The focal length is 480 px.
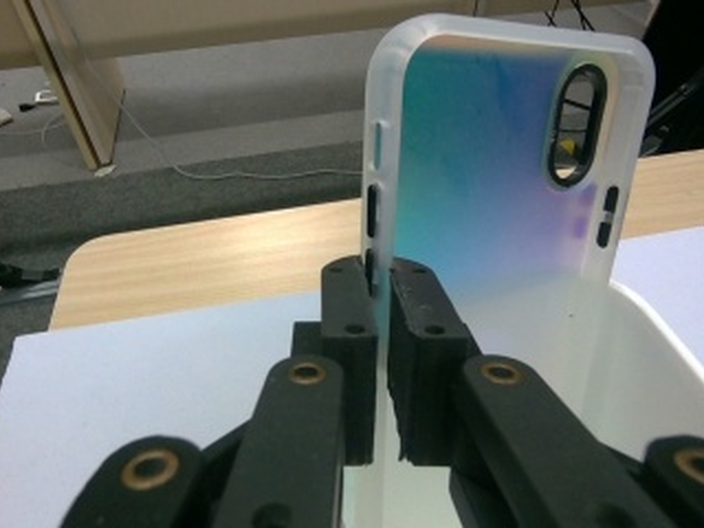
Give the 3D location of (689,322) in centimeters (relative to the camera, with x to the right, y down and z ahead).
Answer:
(17.7, 3.1, 25.5)

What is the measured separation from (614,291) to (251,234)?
0.257 meters

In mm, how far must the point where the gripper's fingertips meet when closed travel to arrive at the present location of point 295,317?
150

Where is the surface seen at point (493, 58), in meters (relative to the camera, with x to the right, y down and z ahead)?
(0.030, -0.044, 0.103)

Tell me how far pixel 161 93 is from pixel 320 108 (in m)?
0.642

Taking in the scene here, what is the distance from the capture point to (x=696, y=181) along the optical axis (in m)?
0.373

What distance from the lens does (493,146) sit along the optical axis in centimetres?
11.3

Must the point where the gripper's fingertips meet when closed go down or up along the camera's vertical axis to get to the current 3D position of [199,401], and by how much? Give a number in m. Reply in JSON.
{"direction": "down", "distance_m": 0.057}

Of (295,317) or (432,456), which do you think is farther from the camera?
(295,317)

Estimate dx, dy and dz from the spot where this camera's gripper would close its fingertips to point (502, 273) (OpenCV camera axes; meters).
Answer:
(0.036, -0.005, 0.018)

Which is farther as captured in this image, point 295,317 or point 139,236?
point 139,236

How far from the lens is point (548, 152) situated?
0.116m

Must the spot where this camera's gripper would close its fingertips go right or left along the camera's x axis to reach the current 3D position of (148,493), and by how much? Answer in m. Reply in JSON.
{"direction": "left", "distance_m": 0.027}

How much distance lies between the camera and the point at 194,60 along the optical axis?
2.049m

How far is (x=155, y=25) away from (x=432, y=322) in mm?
1474

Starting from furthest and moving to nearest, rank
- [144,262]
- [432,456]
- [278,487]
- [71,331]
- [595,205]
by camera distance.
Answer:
[144,262] → [71,331] → [595,205] → [432,456] → [278,487]

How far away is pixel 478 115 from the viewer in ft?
0.356

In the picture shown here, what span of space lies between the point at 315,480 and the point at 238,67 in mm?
2195

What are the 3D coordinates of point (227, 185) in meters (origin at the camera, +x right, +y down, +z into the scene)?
(-0.381, -0.239, 1.448)

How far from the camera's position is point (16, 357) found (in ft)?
0.779

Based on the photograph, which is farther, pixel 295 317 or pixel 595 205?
pixel 295 317

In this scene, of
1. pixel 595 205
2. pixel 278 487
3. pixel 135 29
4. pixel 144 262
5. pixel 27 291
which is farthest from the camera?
pixel 135 29

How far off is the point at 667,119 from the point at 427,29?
144.2 centimetres

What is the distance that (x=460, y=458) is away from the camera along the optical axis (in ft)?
0.226

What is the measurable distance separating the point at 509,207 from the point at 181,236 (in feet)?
0.877

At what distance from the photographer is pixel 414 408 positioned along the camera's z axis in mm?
76

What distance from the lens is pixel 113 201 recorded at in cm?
139.2
